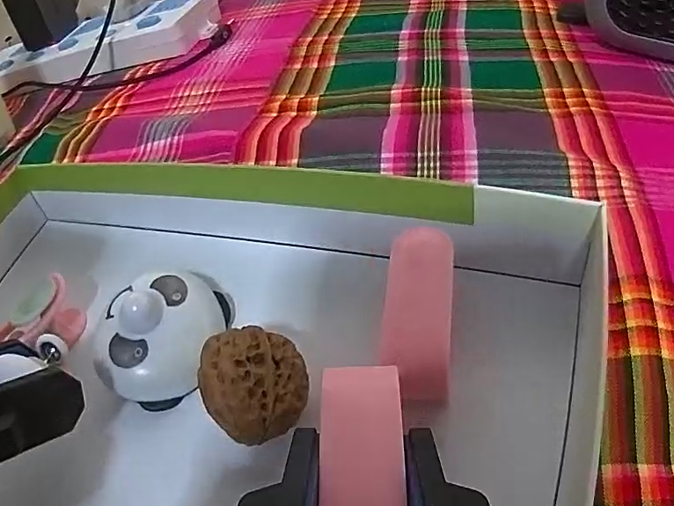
> I'm curious how wide the brown nut is. Use meters.
approximately 0.028 meters
> how long the pink block at x=415, y=333 in real life
Use meters.
approximately 0.049 meters
> Grasp planning: width of the pink block at x=415, y=333, in meters?
approximately 0.018 meters
